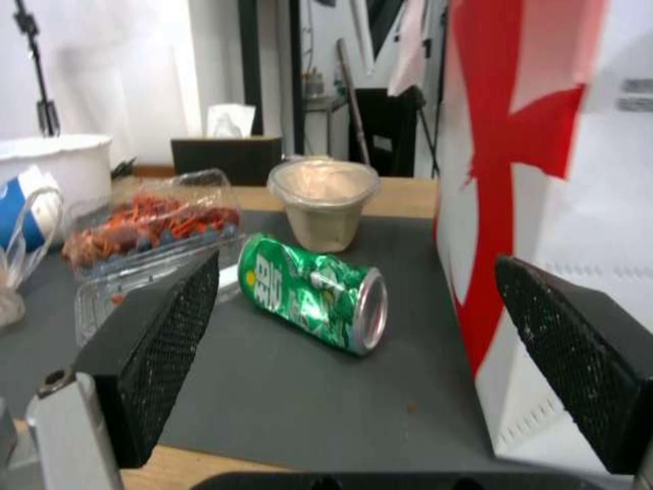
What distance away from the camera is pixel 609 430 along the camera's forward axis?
72mm

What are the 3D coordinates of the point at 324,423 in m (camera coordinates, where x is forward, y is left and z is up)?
(0.242, 0.002, -0.099)

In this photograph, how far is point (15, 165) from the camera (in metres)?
0.511

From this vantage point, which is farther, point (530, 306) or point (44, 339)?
point (44, 339)

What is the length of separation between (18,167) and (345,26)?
97.59 inches

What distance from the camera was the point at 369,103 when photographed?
8.499ft

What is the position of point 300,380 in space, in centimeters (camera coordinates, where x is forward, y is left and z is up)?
(27.6, 2.3, -8.5)

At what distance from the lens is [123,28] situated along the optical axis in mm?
807

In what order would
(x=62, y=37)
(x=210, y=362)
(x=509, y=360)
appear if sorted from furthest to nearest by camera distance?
(x=62, y=37), (x=210, y=362), (x=509, y=360)

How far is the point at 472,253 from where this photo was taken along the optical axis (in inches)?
9.84

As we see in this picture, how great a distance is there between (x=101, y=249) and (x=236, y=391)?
28.7 cm

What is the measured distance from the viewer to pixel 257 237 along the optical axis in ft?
1.135

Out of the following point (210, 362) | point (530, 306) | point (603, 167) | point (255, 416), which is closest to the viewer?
point (530, 306)

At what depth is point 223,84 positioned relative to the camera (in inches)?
36.37

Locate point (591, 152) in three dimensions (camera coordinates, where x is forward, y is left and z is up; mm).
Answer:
(152, -123, 32)

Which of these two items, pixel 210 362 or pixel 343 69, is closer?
pixel 210 362

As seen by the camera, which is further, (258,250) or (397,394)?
(258,250)

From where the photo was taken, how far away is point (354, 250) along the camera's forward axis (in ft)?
1.554

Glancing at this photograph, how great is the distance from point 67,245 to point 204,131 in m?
0.500

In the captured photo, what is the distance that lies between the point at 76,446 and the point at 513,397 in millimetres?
210

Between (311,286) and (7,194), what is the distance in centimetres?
43.9

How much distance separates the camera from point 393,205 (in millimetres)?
631

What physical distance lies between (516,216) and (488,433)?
0.121m
